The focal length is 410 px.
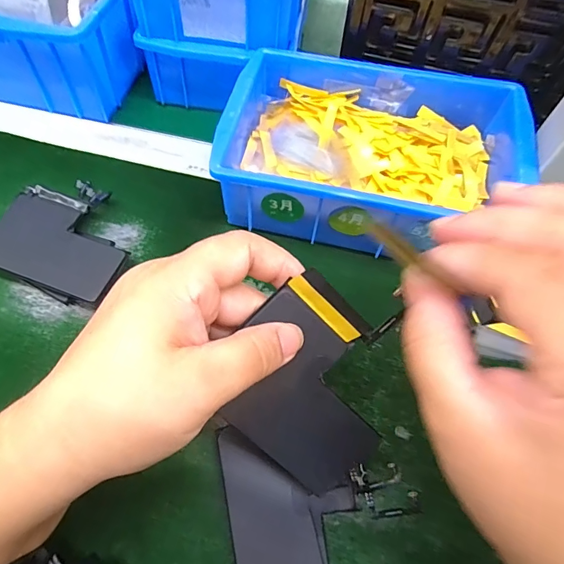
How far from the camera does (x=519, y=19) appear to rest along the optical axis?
275 millimetres

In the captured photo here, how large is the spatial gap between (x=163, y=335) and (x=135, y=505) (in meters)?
0.136

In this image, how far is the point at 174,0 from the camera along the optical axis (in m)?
0.301

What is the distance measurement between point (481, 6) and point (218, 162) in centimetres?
19.5

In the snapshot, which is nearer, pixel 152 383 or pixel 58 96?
pixel 152 383

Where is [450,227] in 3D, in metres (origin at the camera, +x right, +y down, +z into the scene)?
(0.058, -0.019, 0.150)

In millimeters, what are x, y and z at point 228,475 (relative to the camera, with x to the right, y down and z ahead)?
(-29, 103, 212)

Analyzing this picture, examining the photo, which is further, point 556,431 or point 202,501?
point 202,501

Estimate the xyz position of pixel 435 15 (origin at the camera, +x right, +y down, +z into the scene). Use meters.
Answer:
(0.100, -0.177, 0.285)

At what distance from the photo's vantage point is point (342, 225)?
282mm

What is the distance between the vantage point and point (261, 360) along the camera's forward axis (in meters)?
0.151

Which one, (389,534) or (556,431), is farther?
(389,534)

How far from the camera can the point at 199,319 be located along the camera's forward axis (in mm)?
145

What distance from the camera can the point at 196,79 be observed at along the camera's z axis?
1.182 ft

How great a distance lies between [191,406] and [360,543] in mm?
143

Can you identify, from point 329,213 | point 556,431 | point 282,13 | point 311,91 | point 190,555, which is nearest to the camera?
point 556,431

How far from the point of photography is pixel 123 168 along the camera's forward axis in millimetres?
332

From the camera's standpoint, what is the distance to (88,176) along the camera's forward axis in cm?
33.6

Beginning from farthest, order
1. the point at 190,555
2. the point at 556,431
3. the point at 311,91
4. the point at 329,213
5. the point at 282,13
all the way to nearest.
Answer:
1. the point at 311,91
2. the point at 282,13
3. the point at 329,213
4. the point at 190,555
5. the point at 556,431

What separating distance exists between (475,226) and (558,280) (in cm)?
3.5

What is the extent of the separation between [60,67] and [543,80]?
363 mm

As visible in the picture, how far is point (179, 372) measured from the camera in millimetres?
130
